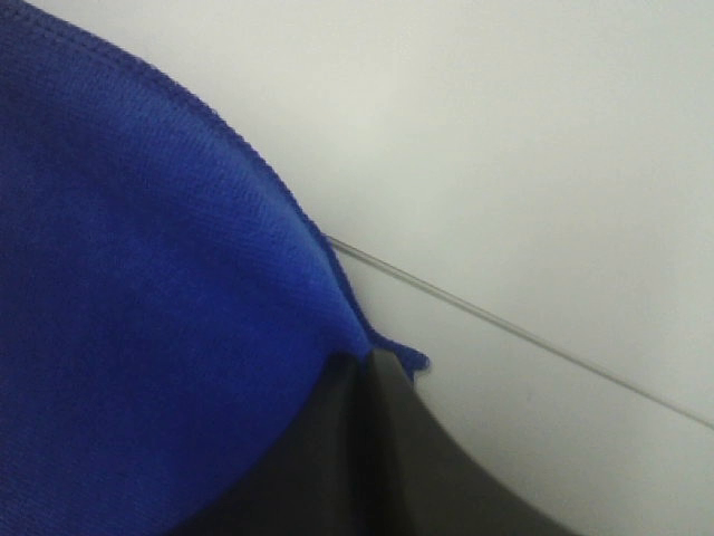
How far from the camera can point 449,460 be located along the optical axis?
7.8 cm

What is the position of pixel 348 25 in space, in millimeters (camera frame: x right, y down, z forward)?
(-4, -97, 244)

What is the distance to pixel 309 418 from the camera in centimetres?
9.0

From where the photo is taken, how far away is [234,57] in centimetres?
23.0

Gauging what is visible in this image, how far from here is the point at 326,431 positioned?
85mm

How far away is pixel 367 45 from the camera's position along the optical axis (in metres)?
0.24

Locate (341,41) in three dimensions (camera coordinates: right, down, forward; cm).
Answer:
(-0.7, -8.8, 24.0)

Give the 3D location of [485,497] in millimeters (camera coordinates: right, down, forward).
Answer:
(16, 30, 69)

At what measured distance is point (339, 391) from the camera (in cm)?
9.9

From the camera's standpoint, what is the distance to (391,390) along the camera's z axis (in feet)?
0.33

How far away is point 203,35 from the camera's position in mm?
234

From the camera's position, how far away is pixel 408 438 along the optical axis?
0.273 feet
